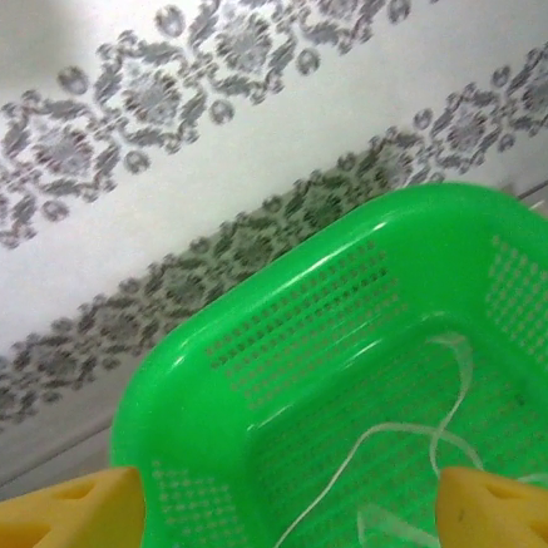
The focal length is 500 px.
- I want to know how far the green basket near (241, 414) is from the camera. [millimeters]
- 337 mm from the camera.
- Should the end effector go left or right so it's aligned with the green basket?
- Left!
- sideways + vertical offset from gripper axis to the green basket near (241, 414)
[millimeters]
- Move the gripper 31 mm left and 141 mm down.
